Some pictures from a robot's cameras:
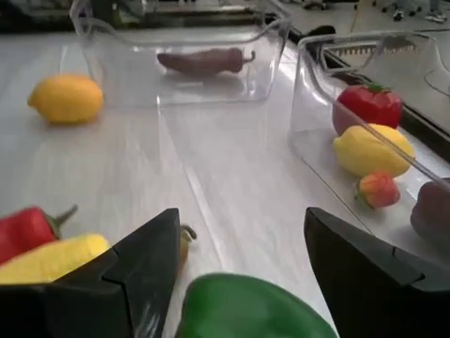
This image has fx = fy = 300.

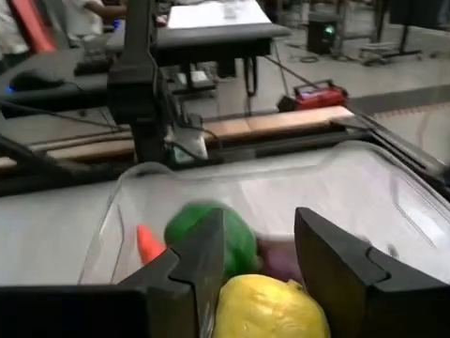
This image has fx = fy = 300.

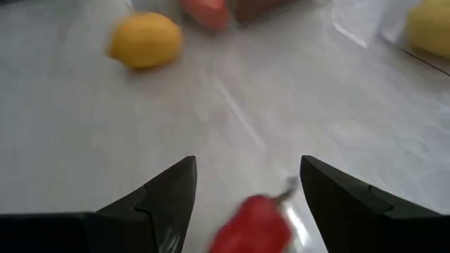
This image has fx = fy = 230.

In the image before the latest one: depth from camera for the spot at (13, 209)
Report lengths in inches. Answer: 16.8 inches
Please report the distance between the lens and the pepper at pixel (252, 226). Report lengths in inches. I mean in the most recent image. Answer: 5.7 inches
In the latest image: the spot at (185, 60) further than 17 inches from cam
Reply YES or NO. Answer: NO
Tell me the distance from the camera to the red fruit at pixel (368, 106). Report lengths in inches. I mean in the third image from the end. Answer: 12.4 inches
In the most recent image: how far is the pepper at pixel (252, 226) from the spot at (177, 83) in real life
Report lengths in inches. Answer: 6.6 inches
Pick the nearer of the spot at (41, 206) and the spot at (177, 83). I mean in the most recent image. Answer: the spot at (41, 206)
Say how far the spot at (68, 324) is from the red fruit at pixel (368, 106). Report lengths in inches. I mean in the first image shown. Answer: 13.1 inches
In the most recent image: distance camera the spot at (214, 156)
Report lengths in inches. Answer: 7.7 inches
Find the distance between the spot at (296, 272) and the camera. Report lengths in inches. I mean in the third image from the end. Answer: 9.4 inches
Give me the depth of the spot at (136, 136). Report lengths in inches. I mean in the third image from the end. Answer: 14.3 inches
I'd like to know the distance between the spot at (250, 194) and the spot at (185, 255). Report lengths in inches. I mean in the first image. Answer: 3.8 inches
